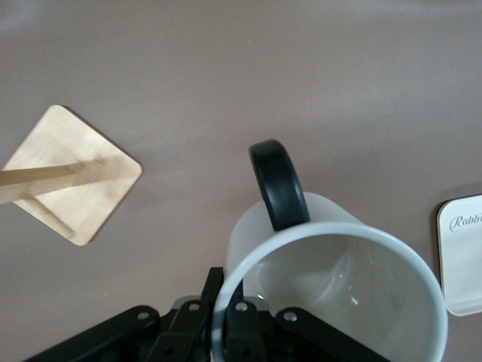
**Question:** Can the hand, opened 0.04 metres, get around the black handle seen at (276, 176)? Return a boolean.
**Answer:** True

